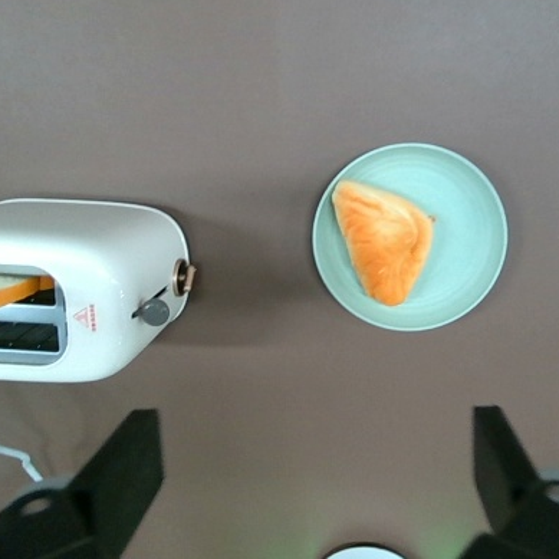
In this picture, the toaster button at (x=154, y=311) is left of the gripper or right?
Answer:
left
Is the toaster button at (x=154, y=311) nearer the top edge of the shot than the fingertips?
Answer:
yes
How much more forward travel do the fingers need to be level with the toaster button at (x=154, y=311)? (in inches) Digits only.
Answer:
12.4
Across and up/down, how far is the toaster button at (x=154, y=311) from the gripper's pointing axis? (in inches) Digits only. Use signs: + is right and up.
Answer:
-6.5, -2.8
